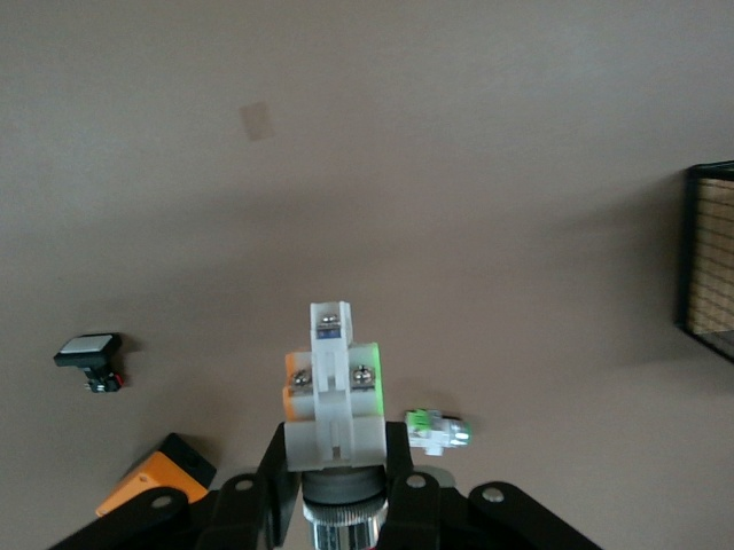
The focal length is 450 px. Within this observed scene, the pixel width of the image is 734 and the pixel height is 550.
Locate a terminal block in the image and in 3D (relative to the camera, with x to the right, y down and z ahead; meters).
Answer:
(332, 390), at (-0.012, 0.035, 0.139)

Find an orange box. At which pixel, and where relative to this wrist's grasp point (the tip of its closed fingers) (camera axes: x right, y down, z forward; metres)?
[157,474], offset (-0.202, 0.133, 0.276)

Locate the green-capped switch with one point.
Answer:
(437, 432)

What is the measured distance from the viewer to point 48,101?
38.3 cm

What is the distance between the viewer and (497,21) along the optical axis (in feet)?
1.174

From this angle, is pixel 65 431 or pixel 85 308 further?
pixel 65 431

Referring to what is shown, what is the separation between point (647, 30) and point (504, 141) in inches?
5.46

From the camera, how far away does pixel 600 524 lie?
518mm

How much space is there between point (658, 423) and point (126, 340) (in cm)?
56.8

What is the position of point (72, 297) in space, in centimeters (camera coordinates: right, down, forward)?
(-29.8, 1.7, 44.0)

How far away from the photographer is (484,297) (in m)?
0.432

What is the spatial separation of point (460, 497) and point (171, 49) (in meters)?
0.403

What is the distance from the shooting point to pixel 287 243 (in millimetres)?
418

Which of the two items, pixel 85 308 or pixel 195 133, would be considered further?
pixel 85 308

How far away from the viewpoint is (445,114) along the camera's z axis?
381mm

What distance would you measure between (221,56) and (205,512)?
365 millimetres

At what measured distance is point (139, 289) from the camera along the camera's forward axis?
43.6 cm

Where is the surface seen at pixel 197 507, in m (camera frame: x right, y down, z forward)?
(-0.045, 0.059, 0.114)

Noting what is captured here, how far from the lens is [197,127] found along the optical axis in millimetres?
388
